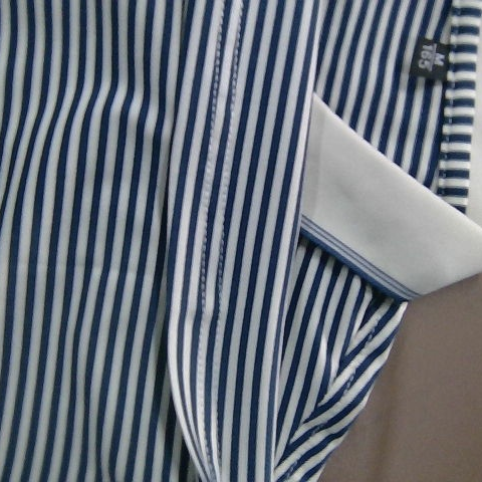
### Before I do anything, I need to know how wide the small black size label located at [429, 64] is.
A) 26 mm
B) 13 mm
B

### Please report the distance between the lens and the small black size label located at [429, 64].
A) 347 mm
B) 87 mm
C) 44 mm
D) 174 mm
D

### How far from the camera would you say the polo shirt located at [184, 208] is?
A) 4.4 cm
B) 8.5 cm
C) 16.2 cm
C

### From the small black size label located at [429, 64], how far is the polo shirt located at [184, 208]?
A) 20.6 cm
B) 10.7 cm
B

